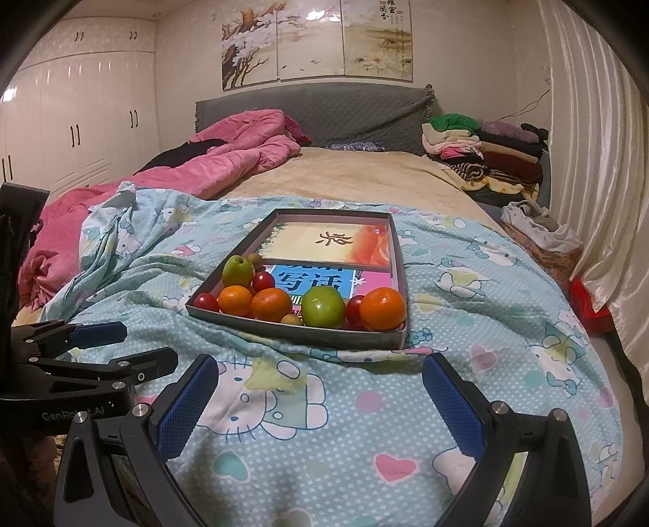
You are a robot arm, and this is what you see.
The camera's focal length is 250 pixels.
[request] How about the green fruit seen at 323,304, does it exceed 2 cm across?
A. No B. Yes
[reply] B. Yes
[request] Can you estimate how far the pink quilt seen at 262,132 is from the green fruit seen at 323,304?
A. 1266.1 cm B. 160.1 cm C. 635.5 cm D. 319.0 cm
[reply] B. 160.1 cm
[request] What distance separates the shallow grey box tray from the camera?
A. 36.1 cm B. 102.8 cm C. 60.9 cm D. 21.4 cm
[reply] D. 21.4 cm
